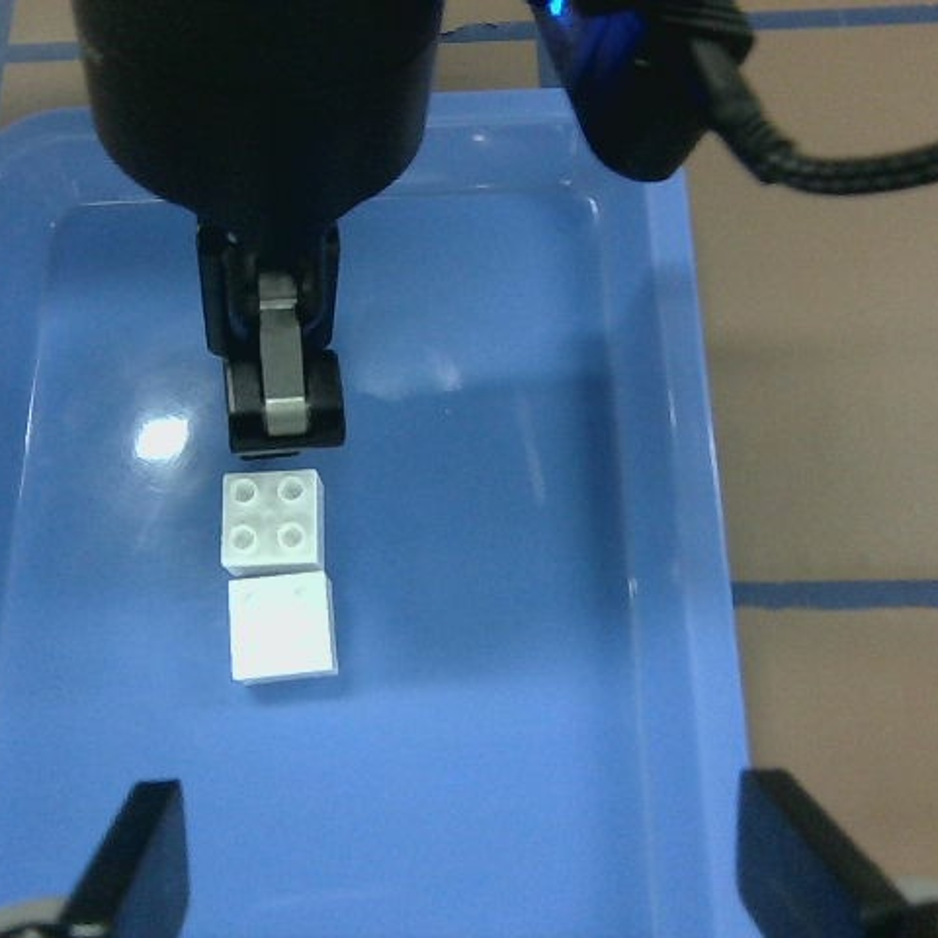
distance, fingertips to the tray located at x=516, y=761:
13.8 centimetres.
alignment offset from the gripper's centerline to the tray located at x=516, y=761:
Right by 2.9 centimetres, down by 5.0 centimetres.
